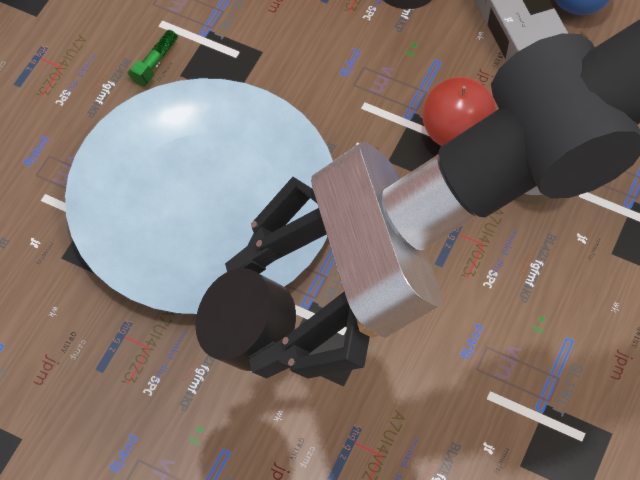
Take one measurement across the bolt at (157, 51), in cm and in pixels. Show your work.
True size ≈ 5.6 cm
Edges: (134, 81), (174, 32)
Size in the image = √((174 − 134)² + (81 − 32)²) = 63 px
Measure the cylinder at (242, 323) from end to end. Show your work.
True size ≈ 5.7 cm
Edges: (224, 361), (266, 277)
Size in the image = √((266 − 224)² + (361 − 277)²) = 94 px
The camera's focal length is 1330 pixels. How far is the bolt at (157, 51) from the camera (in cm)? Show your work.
Depth = focal length × true size / size in the image = 1330 × 5.6 / 63 = 118.2 cm
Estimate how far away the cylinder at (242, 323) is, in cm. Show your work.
Depth = focal length × true size / size in the image = 1330 × 5.7 / 94 = 80.6 cm
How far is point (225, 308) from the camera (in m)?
0.821
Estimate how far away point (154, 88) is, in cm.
110.5
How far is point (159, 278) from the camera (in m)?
1.029
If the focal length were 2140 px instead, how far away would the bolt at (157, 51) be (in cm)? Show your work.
Depth = focal length × true size / size in the image = 2140 × 5.6 / 63 = 190.2 cm
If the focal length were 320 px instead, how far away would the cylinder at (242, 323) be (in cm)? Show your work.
Depth = focal length × true size / size in the image = 320 × 5.7 / 94 = 19.4 cm
